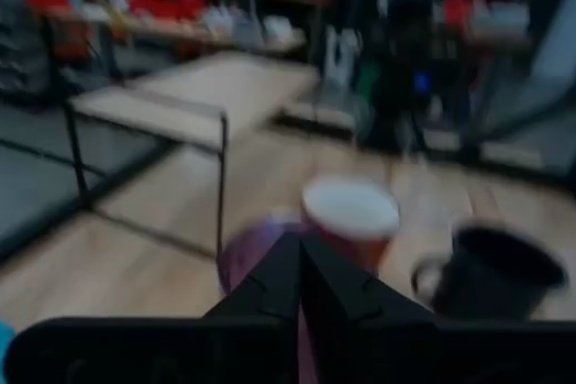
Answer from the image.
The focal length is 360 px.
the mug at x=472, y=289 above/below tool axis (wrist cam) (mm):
147 down
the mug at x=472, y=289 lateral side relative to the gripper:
right
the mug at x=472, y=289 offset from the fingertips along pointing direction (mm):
185
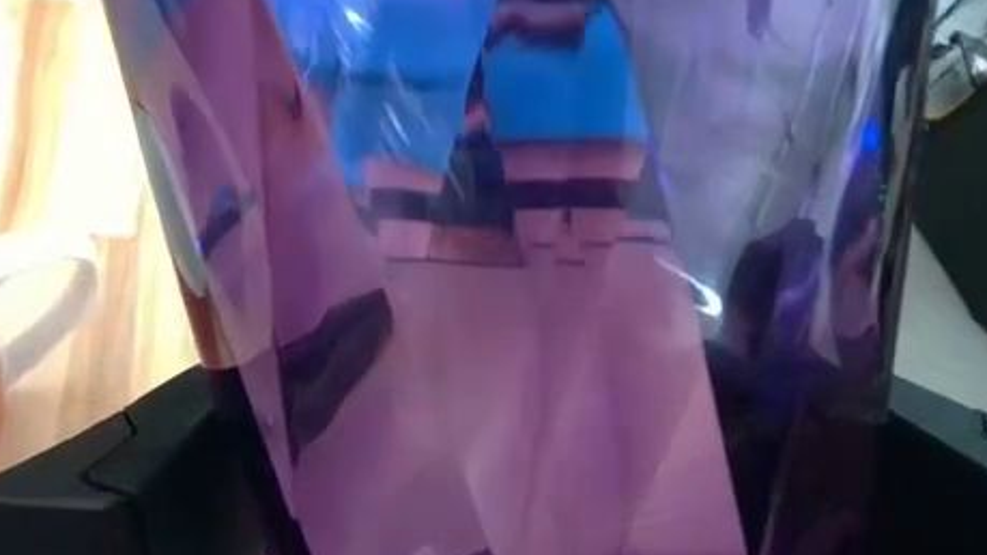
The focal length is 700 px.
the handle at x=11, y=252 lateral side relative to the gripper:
left
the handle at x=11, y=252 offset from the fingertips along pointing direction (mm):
124
